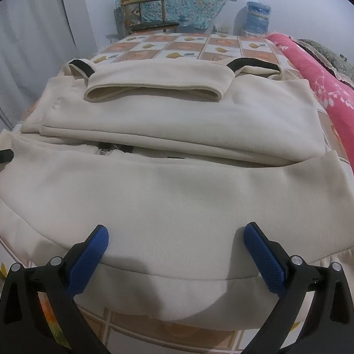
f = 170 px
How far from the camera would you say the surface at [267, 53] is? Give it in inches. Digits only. 12.7
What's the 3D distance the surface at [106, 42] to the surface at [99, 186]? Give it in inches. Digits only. 79.0
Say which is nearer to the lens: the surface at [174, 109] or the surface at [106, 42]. surface at [174, 109]
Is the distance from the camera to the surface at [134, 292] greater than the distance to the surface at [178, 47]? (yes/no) no
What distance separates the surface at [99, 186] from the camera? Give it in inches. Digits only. 5.0
